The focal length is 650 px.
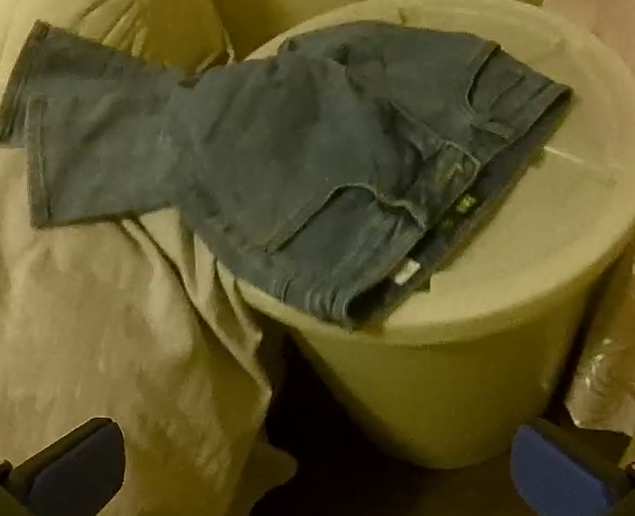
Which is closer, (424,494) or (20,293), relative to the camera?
(20,293)

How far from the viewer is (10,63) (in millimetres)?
670

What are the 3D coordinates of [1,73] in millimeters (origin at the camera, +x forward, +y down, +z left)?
(674, -213, 359)

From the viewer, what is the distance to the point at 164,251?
1.937 ft

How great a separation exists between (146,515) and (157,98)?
0.416 metres

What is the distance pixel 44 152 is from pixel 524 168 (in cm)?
44.7

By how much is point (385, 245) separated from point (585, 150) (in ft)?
0.690

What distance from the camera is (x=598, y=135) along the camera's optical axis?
1.837 feet

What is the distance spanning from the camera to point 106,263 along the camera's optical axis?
57.0 centimetres

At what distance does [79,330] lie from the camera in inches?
20.95

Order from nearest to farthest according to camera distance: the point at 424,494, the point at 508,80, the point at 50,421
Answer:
the point at 50,421, the point at 508,80, the point at 424,494

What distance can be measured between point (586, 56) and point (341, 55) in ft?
0.824

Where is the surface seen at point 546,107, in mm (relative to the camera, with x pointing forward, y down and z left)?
(585, -143, -214)

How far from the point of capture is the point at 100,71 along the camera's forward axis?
66.6 cm

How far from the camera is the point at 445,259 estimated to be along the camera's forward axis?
524 millimetres

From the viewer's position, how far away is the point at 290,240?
0.546 metres

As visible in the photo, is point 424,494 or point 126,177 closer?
point 126,177
